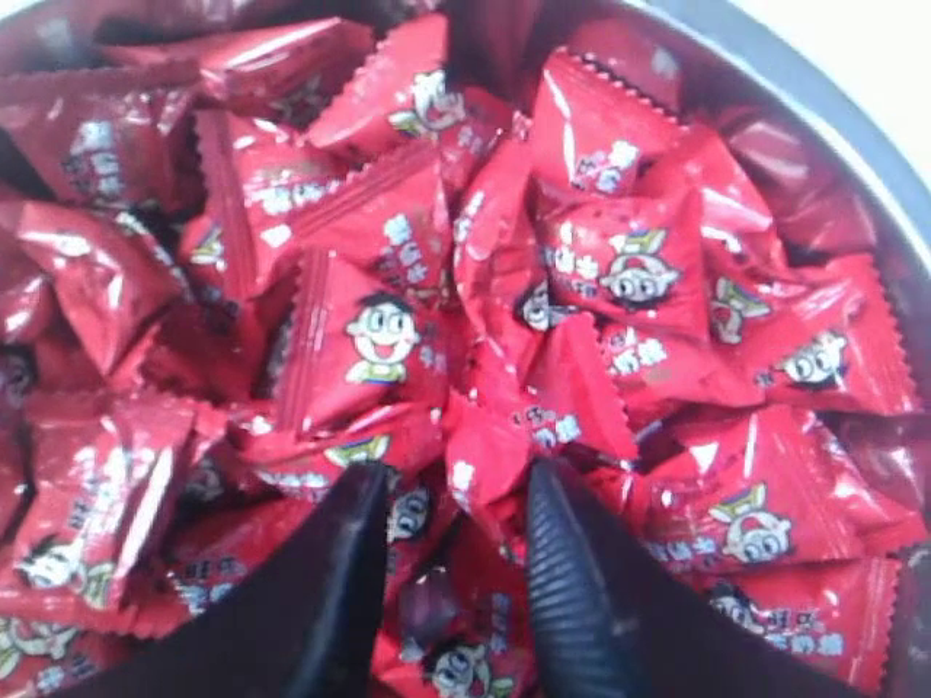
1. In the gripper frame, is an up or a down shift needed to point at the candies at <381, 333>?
Up.
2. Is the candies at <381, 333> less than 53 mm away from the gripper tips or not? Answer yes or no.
Yes.
